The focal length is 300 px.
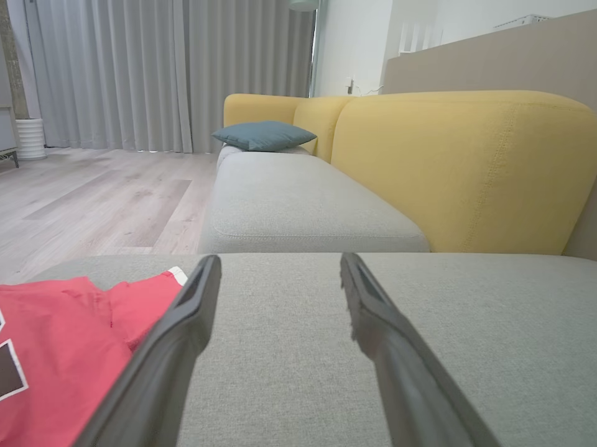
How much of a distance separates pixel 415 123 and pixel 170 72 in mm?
3221

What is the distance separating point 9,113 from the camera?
220.6 cm

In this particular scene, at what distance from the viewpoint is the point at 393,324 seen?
74 millimetres

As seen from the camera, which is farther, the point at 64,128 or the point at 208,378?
the point at 64,128

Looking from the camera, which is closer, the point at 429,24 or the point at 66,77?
the point at 429,24

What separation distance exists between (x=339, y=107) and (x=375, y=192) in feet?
2.467

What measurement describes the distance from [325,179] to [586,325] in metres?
0.814

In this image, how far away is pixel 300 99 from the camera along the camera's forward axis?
9.459ft

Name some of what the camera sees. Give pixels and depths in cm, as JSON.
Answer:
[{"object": "jersey", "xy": [5, 347], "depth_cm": 19.9}, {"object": "blue pillow", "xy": [263, 135], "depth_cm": 172.3}]

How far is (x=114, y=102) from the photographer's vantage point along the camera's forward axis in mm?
3274

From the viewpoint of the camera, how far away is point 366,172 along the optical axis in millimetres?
1235

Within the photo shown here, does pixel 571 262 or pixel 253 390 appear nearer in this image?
pixel 253 390

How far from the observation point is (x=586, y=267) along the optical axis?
0.580 m

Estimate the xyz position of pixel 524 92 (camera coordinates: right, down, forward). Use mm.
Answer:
(499, -291, 697)

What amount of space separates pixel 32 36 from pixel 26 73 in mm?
400

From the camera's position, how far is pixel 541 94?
68.0 centimetres

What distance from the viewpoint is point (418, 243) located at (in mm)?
762

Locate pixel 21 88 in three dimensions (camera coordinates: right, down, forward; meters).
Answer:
(-2.462, -1.215, 2.506)
